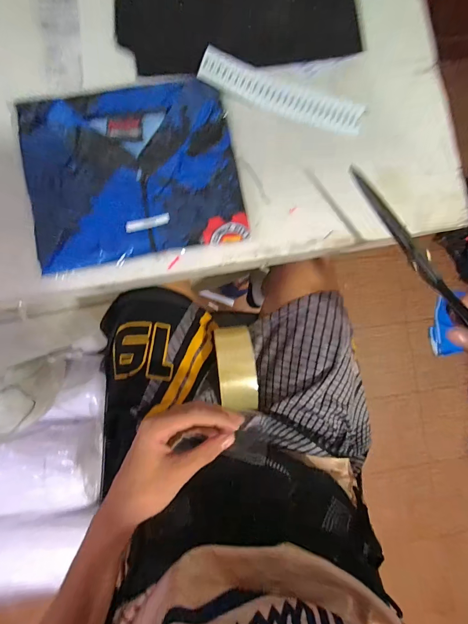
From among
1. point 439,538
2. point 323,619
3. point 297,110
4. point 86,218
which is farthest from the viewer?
point 439,538

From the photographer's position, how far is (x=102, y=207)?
13.36 inches

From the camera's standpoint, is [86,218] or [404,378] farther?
[404,378]

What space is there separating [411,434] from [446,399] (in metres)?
0.21

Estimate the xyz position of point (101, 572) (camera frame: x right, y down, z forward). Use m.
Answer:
(-0.114, 0.224, 0.262)

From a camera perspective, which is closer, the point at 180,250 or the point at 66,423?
the point at 180,250

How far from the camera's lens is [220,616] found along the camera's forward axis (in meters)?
0.24

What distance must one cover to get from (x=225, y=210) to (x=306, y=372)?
0.24 m

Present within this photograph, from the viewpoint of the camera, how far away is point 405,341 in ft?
4.37

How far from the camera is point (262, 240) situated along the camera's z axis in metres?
0.36

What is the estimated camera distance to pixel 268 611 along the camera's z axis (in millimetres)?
252

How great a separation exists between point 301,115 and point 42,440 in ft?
3.72

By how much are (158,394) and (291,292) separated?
0.828ft

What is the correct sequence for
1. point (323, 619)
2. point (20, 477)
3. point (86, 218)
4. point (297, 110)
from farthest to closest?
point (20, 477) > point (297, 110) > point (86, 218) > point (323, 619)

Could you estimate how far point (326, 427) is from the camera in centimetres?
40.7

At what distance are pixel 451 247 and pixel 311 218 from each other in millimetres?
1318

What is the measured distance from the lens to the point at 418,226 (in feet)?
1.25

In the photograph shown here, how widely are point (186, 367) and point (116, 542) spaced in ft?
0.66

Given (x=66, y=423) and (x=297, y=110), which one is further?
(x=66, y=423)

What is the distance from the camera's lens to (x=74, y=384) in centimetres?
104.2

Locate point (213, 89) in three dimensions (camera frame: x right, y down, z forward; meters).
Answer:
(-0.025, -0.262, 0.360)

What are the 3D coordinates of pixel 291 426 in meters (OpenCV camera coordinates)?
(0.075, 0.150, 0.400)

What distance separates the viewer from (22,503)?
959mm
